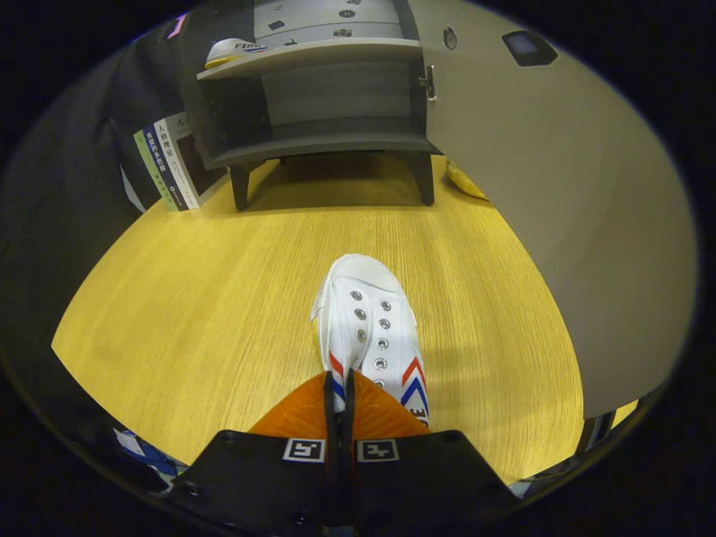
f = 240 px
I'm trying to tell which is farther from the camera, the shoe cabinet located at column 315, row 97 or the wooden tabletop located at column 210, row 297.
the shoe cabinet
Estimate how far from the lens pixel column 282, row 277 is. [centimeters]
around 25 cm
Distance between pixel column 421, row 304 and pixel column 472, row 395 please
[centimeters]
around 11 cm
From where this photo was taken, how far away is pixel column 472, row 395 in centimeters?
around 15 cm
